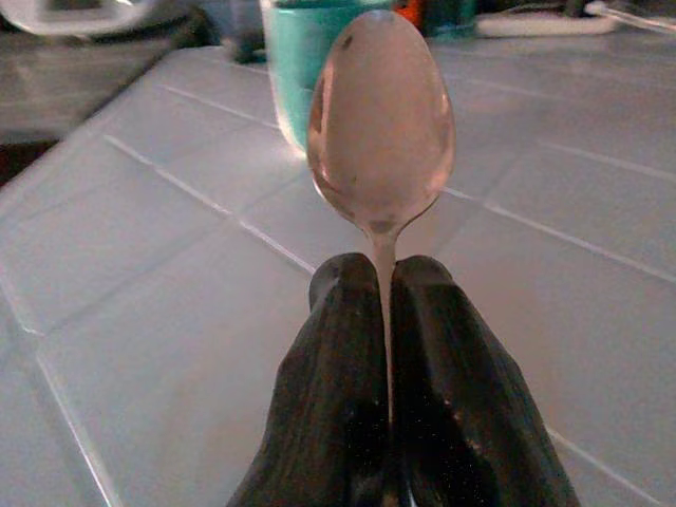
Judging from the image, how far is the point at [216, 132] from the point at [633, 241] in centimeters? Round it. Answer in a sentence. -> In the real scene, the point at [216, 132] and the point at [633, 241] are separated by 30cm, point to point.
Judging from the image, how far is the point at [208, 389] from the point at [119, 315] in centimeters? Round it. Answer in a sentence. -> In the real scene, the point at [208, 389] and the point at [119, 315] are separated by 6cm, point to point.
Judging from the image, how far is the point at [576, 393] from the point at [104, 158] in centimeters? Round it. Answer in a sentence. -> In the real scene, the point at [576, 393] and the point at [104, 158] are separated by 33cm, point to point.
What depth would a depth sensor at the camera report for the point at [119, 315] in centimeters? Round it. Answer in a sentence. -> Relative to the camera, the point at [119, 315] sits at a depth of 18cm.
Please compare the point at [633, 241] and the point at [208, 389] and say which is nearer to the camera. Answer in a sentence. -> In the depth comparison of the point at [633, 241] and the point at [208, 389], the closer one is the point at [208, 389].
